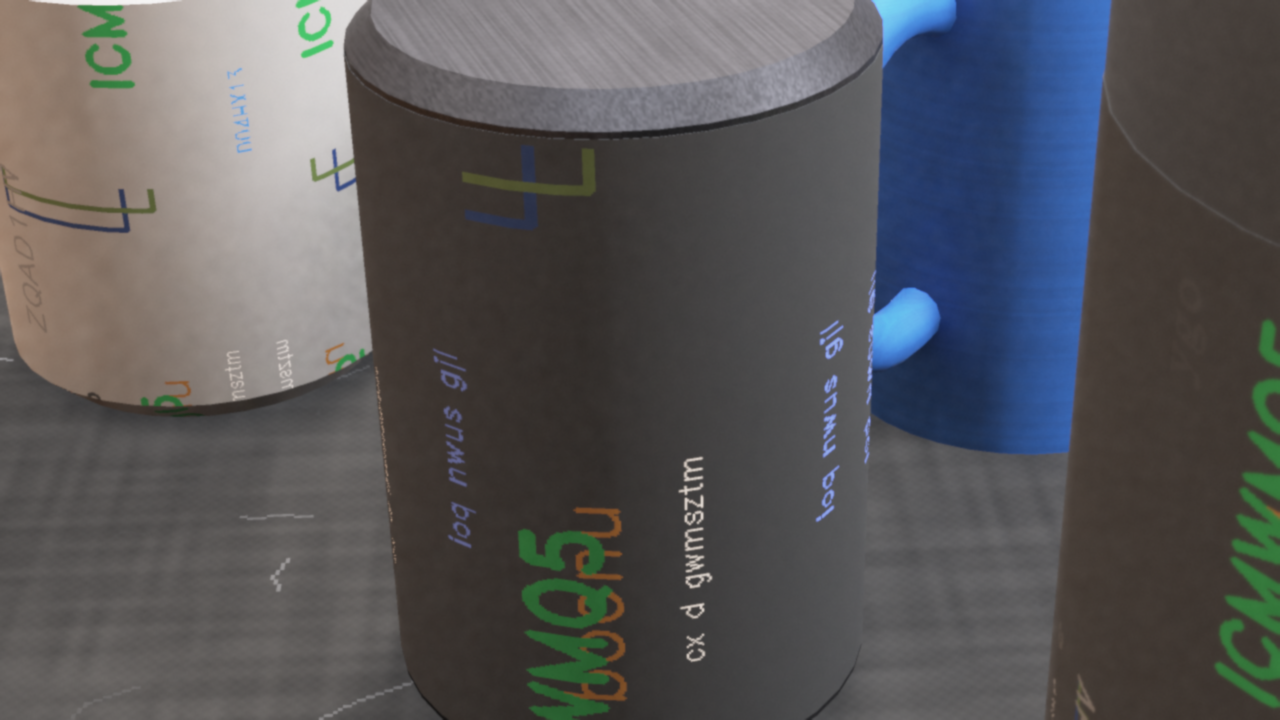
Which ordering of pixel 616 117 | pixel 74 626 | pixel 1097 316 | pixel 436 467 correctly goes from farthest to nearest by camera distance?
pixel 74 626, pixel 436 467, pixel 616 117, pixel 1097 316

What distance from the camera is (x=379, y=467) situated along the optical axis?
0.392 meters

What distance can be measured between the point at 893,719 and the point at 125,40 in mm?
173

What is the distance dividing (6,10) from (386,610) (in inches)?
4.88

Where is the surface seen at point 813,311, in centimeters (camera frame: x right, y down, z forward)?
(2.3, -0.7, 28.4)

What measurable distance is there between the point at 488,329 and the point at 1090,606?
0.129 metres

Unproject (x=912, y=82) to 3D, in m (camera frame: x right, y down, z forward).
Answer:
(0.047, -0.048, 0.366)

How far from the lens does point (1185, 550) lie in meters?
0.148

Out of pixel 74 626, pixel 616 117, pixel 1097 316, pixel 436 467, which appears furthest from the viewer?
pixel 74 626

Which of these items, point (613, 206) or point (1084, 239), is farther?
point (1084, 239)

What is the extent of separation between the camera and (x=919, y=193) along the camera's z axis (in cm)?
37.4

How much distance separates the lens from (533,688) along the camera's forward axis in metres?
0.305

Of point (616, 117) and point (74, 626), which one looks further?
point (74, 626)

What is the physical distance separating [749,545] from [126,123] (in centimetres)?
14.7

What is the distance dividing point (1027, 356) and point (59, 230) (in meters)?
0.177

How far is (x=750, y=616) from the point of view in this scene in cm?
30.1

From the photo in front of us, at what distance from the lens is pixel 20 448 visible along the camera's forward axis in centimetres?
40.1

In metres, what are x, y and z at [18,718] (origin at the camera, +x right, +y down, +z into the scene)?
(-0.097, 0.056, 0.331)

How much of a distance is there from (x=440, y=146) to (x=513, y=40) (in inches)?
0.74

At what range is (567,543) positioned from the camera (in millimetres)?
291

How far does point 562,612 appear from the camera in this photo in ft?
0.974

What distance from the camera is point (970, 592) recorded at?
35.4 centimetres

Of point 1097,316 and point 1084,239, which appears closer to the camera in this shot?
point 1097,316
